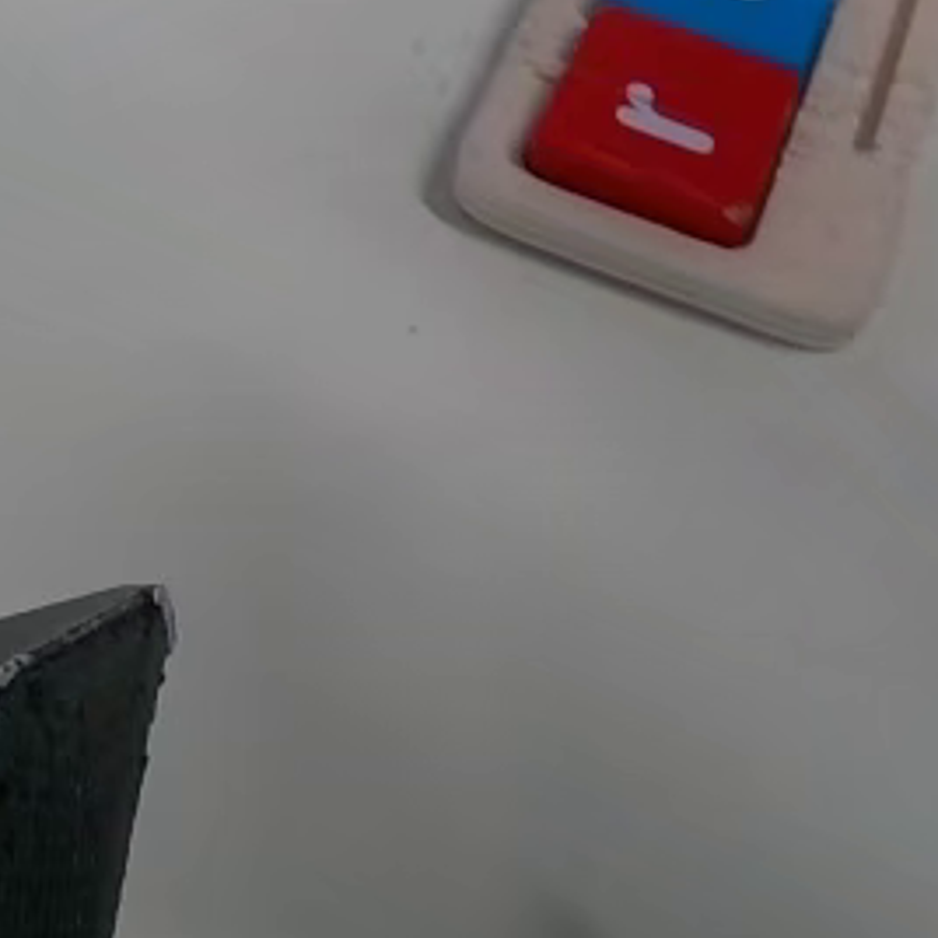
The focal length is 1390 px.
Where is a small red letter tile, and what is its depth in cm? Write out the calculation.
Position in the image: (663, 127)
Opposite edges: (557, 84), (774, 164)
Size in the image = sqrt((774 - 557)**2 + (164 - 84)**2) = 231 px
Actual size ~ 3.1 cm
Depth = focal length * actual size / size in the image = 1390 * 3.1 / 231 = 18.7 cm
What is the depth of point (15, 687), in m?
0.075
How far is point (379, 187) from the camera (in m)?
0.184
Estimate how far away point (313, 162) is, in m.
0.184
